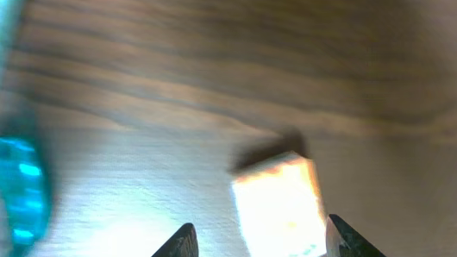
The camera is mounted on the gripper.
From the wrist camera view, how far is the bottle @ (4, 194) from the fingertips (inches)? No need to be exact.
7 inches

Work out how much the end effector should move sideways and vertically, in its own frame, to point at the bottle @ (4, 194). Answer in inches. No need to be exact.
left by 6 inches and down by 1 inch

